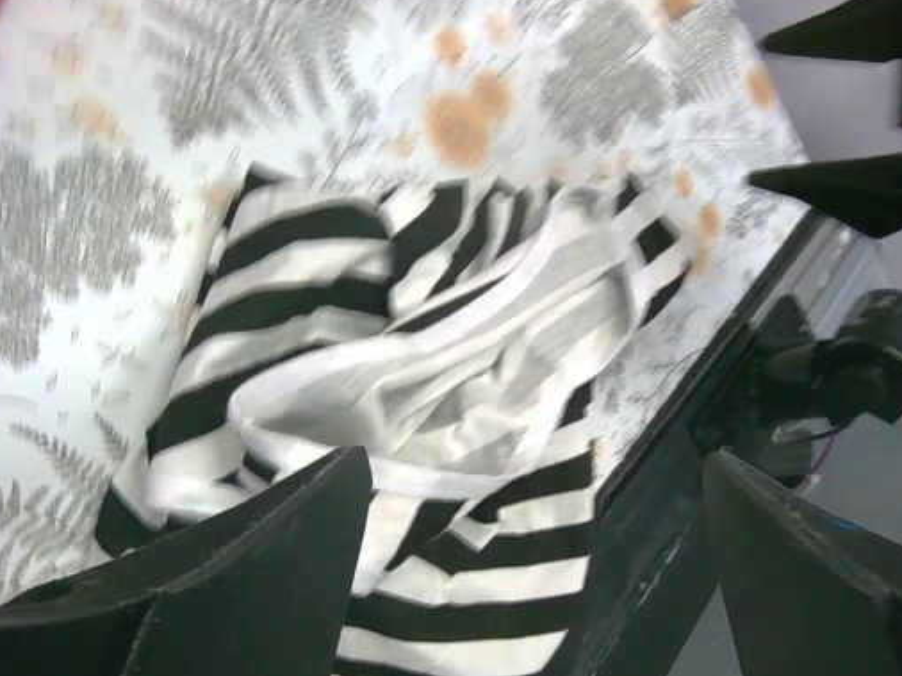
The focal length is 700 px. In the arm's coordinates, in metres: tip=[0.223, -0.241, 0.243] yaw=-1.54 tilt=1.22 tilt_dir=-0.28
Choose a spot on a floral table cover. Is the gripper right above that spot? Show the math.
Floral table cover: at (148, 70)
Spot straight below the gripper: (224, 504)
Offset right in the image ≈ -0.056 m
Offset up in the image ≈ 0.194 m
Image right, in the arm's axes = (cos(yaw), sin(yaw)) = (cos(-1.54), sin(-1.54)) = (0.031, -1.000)
Image up, in the arm's axes = (-sin(yaw), cos(yaw)) = (1.000, 0.031)
Move = offset right · image right + offset up · image up = -0.056 · (0.031, -1.000) + 0.194 · (1.000, 0.031) = (0.192, 0.062) m
Target = tip + move = (0.223, -0.241) + (0.192, 0.062) = (0.415, -0.179) m
Length of the move = √(0.192² + 0.062²) = 0.202 m
Lined up (within 0.02 m)? 0.202 ≥ 0.02, so no
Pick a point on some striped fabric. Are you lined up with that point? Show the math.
Striped fabric: at (434, 329)
Spot straight below the gripper: (224, 504)
Offset right in the image ≈ 0.059 m
Offset up in the image ≈ 0.076 m
Image right, in the arm's axes = (cos(yaw), sin(yaw)) = (cos(-1.54), sin(-1.54)) = (0.031, -1.000)
Image up, in the arm's axes = (-sin(yaw), cos(yaw)) = (1.000, 0.031)
Move = offset right · image right + offset up · image up = 0.059 · (0.031, -1.000) + 0.076 · (1.000, 0.031) = (0.078, -0.057) m
Target = tip + move = (0.223, -0.241) + (0.078, -0.057) = (0.301, -0.298) m
Length of the move = √(0.078² + (-0.057)²) = 0.097 m
Lined up (within 0.02 m)? 0.097 ≥ 0.02, so no
